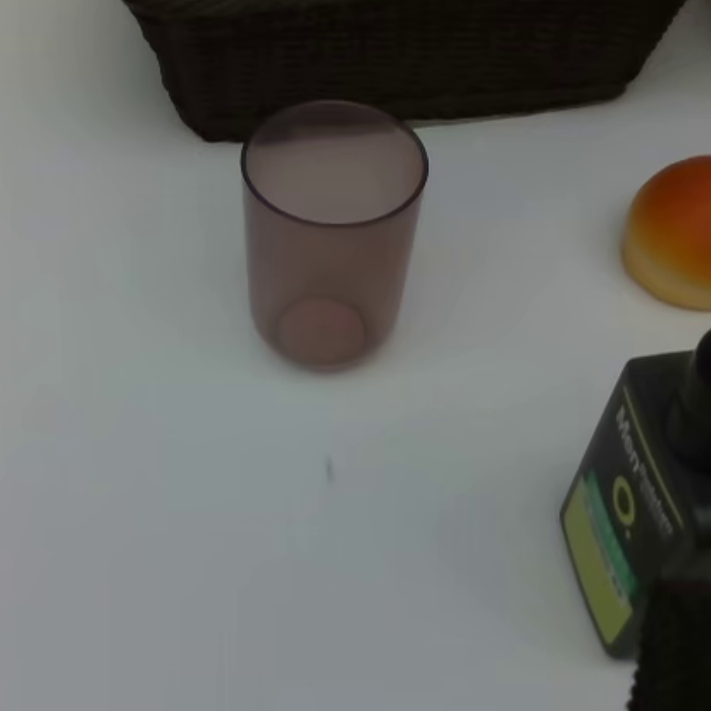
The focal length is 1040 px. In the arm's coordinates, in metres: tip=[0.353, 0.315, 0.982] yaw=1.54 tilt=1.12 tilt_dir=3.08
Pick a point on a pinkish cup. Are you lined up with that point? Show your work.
Pinkish cup: at (331, 228)
Going straight down, the gripper lands: below the image
Error right in the image ≈ 0.022 m
Error up in the image ≈ 0.207 m
Image right, in the arm's axes = (cos(yaw), sin(yaw)) = (cos(1.54), sin(1.54)) = (0.031, 1.000)
Image up, in the arm's axes = (-sin(yaw), cos(yaw)) = (-1.000, 0.031)
Move = error right × image right + error up × image up = 0.022 × (0.031, 1.000) + 0.207 × (-1.000, 0.031) = (-0.206, 0.028) m
Target = tip + move = (0.353, 0.315) + (-0.206, 0.028) = (0.147, 0.343) m
Length of the move = √((-0.206)² + 0.028²) = 0.208 m
Lined up (within 0.02 m)? 0.208 ≥ 0.02, so no
